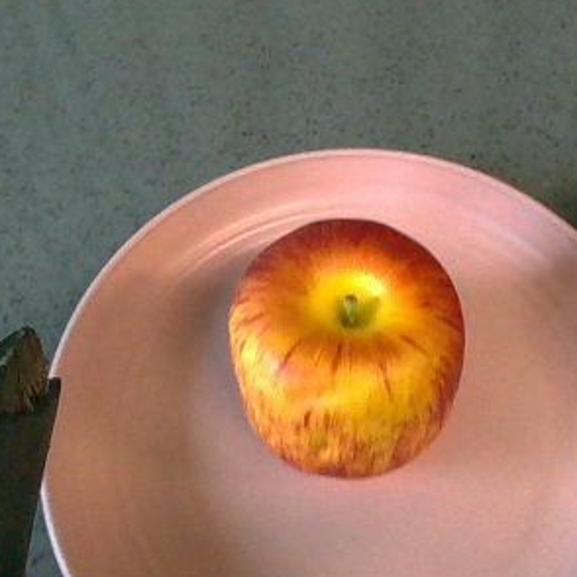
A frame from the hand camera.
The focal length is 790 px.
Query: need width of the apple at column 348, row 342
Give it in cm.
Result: It's about 6.4 cm across.
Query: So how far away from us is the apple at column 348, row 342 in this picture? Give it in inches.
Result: About 8.1 in from the camera.
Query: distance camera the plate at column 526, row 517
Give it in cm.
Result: The camera is 23.4 cm from the plate at column 526, row 517.
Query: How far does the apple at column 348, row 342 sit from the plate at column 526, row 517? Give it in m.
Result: Roughly 0.086 m in a straight line.
